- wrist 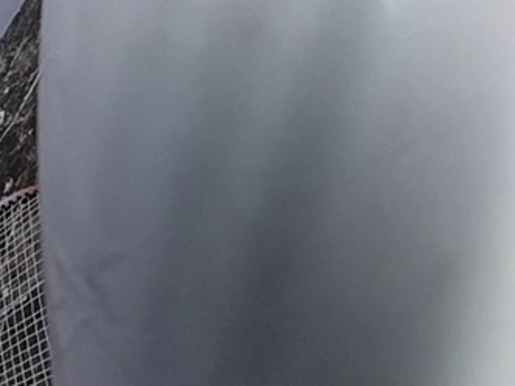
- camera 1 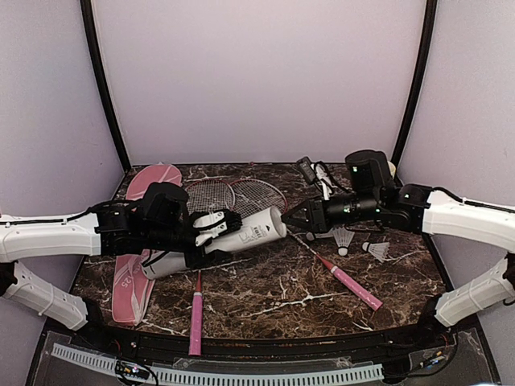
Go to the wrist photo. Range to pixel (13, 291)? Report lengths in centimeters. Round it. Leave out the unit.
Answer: 38
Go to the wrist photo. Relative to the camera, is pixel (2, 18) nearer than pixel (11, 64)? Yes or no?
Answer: No
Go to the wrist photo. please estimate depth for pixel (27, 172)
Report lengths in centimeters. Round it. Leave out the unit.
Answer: 44
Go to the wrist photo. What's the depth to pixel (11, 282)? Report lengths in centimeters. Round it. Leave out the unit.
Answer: 38
